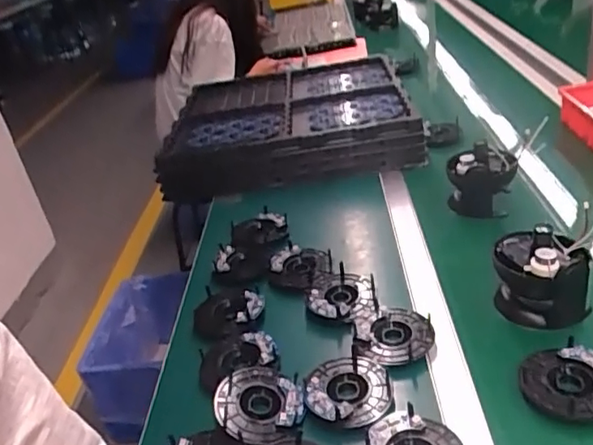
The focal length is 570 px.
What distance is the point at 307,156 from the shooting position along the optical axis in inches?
46.85

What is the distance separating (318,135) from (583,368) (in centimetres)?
72.9

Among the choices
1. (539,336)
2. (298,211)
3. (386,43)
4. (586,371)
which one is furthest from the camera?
(386,43)

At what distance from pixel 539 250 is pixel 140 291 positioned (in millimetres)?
1429

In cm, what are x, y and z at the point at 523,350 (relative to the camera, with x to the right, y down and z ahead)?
(28.0, 15.7, 69.8)

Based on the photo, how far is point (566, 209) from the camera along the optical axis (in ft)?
7.36

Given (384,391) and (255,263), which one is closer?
(384,391)

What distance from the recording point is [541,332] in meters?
0.71

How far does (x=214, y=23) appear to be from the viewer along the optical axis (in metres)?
1.72

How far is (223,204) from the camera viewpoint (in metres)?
1.17

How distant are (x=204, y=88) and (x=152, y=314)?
0.75m

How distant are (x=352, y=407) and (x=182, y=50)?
1361 millimetres

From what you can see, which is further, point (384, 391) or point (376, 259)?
point (376, 259)

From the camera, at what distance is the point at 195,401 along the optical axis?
0.72 meters

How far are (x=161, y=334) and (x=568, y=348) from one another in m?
1.48

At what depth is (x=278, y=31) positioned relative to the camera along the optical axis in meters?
2.67

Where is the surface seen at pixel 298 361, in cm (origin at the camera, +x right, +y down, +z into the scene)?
(0.2, 20.0, 81.4)

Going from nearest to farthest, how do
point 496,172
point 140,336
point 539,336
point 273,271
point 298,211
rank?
point 539,336
point 273,271
point 496,172
point 298,211
point 140,336

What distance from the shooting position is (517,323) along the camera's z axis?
0.74 m

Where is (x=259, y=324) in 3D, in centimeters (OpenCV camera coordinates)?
(-5.1, 14.1, 78.6)

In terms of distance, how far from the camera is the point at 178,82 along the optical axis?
1.79 meters

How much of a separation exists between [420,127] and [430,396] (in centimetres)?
64.4

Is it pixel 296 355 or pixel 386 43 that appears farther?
pixel 386 43
